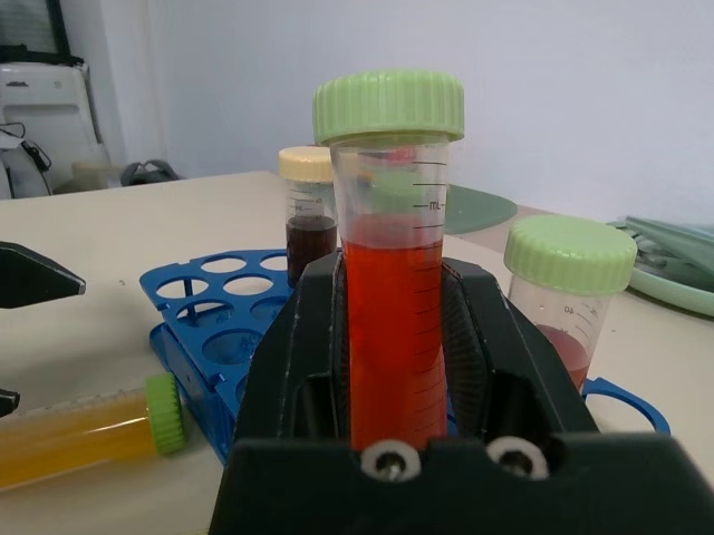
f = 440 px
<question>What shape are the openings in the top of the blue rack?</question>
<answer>Round</answer>
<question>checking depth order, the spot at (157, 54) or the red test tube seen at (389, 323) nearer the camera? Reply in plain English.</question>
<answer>The red test tube seen at (389, 323) sits closer.</answer>
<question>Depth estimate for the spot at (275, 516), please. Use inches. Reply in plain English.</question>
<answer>It's 2.0 inches away.</answer>
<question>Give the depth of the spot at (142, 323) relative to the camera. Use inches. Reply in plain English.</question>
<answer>About 11.2 inches.</answer>
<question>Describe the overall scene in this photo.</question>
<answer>A black gripper is in front of a pale table, with an upright tube of bright red liquid at its center. Around it are a blue rack with round holes, other capped tubes holding dark, pinkish and orange-yellow liquids, and some pale green dishes. A plain light wall is behind the table.</answer>
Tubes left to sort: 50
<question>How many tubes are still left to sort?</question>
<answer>50 tubes</answer>
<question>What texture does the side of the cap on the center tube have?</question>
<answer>It has fine vertical ridges all the way around.</answer>
